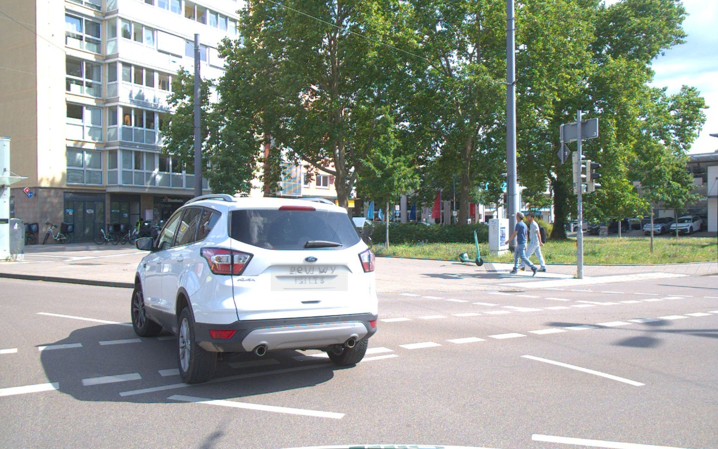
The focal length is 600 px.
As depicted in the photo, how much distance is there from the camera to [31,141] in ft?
119

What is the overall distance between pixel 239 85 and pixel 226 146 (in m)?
3.63

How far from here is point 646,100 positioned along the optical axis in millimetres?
38270

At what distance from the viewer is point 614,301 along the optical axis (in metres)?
11.5

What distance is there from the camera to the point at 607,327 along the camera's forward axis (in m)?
8.44

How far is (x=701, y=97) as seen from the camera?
40.6 meters

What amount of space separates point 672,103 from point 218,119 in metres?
29.2

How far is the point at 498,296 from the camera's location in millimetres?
12288

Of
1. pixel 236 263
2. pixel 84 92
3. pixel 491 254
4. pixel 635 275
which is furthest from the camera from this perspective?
pixel 84 92

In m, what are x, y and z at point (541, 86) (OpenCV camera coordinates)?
(9.59, -6.97, 32.79)

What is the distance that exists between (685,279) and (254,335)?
14.9 meters

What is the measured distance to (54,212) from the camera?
36.8 metres

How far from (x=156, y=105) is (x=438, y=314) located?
3646 cm

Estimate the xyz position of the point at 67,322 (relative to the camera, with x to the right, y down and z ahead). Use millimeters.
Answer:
(-4421, 1444, 8972)

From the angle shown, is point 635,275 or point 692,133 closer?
point 635,275

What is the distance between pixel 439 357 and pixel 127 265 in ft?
54.5

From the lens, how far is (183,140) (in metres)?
34.4

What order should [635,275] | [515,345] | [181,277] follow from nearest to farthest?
[181,277] → [515,345] → [635,275]

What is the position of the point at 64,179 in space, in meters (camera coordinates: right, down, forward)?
(-18.48, -2.44, 37.21)

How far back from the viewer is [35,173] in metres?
36.0

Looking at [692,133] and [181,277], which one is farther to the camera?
[692,133]

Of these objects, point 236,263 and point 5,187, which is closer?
point 236,263

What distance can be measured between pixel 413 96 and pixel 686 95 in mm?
19165
